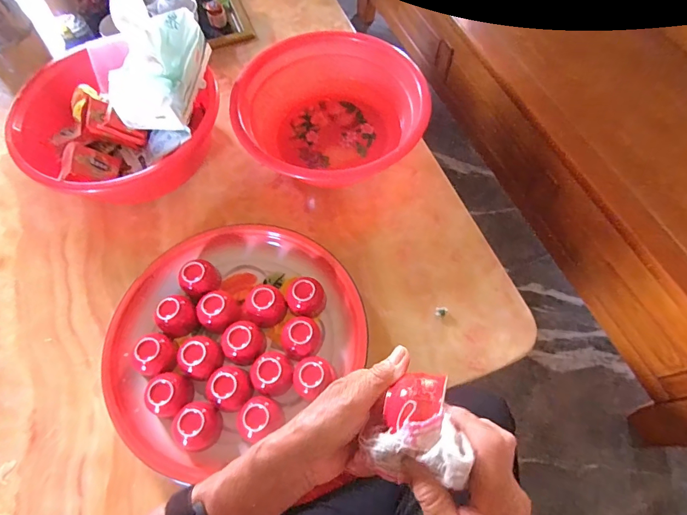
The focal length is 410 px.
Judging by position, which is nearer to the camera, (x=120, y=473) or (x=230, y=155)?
(x=120, y=473)

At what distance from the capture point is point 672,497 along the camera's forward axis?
96.9 cm

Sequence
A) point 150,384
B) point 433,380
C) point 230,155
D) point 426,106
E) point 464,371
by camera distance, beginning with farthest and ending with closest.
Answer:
point 230,155 > point 426,106 > point 464,371 > point 150,384 > point 433,380

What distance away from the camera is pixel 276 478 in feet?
0.950

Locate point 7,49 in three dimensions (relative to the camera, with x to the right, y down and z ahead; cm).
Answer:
(-70.1, -43.5, 85.0)

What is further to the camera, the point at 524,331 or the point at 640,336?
the point at 640,336

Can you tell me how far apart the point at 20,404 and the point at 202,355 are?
0.256m

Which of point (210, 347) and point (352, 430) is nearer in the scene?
point (352, 430)

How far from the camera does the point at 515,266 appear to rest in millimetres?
1289

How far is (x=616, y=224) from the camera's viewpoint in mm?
869

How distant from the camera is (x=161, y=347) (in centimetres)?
53.1

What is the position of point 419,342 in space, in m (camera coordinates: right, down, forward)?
(0.105, 0.118, 0.565)

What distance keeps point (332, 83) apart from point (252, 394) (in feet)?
1.833

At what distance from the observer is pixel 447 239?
63.1 centimetres

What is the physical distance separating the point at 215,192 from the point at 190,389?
0.314 m

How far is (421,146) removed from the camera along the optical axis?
2.320ft

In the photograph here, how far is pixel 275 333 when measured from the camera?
56.2 cm

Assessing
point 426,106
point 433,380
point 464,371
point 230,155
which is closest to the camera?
point 433,380

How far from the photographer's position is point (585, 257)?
3.321ft

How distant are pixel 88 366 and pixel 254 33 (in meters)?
0.717

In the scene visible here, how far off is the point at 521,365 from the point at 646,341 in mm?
292

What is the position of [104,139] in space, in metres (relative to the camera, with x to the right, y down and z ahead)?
(-0.362, -0.178, 0.618)

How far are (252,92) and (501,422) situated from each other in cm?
92.1
